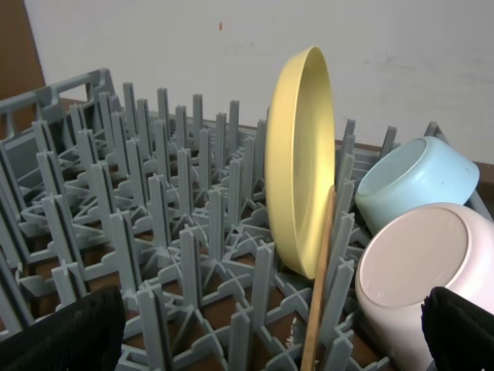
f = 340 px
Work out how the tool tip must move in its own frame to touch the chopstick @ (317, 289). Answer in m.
Right: 0.033 m, down: 0.105 m and forward: 0.118 m.
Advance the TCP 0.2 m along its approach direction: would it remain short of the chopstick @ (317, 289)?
No.
